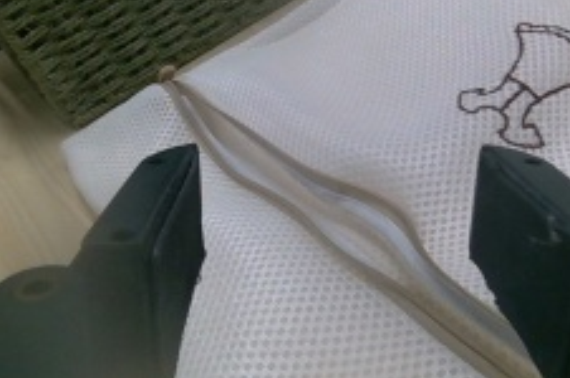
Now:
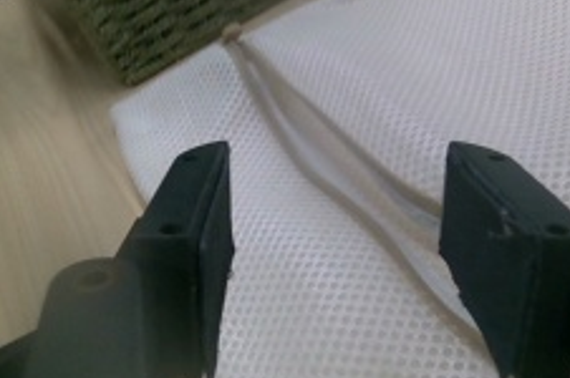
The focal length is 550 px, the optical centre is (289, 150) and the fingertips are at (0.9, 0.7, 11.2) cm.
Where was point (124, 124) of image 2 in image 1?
[74, 155]
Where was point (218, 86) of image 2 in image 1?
[156, 117]
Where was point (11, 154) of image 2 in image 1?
out of view
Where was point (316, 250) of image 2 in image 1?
[257, 247]
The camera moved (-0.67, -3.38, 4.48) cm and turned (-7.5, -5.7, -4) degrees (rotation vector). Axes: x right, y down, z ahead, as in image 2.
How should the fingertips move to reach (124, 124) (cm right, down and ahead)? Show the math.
Same point in image 1: (74, 155)
Lens distortion: small
With the camera's turn undone = (74, 155) rotated by (7.5, 5.7, 4) degrees = (136, 71)
Parallax in y = 71 - 124 = -53 px
Pixels from centre = 71 - 150 = -79 px
Depth = (focal length * move down - pixels from centre * move ahead) / parallax = (550 * (-3.38) - (-79) * 4.48) / (-53) = (-1859 - (-353.92)) / (-53) = -1505.08 / (-53) = 28.4 cm
Right of the camera = (x - centre x) * depth / focal length = (124 - 289) * 28.4 / 550 = -8.5 cm
Down from the camera = (y - centre y) * depth / focal length = (124 - 150) * 28.4 / 550 = -1.3 cm
Offset = (right, down, depth) - fingertips = (-8.5, -1.3, 28.4) - (0.9, 0.7, 11.2) = (-9.4, -2.0, 17.2) cm
If I closed now, would that point be between the fingertips? no
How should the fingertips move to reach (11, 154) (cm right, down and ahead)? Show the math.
Same point in image 1: out of view, so can't triangulate
Depth by eye ~ 32.0 cm
Right of the camera = (x - centre x) * depth / focal length = (11 - 289) * 32.0 / 550 = -16.2 cm
Down from the camera = (y - centre y) * depth / focal length = (154 - 150) * 32.0 / 550 = 0.2 cm
Offset = (right, down, depth) - fingertips = (-16.2, 0.2, 32.0) - (0.9, 0.7, 11.2) = (-17.1, -0.5, 20.8) cm
If I closed now, would that point be between the fingertips? no
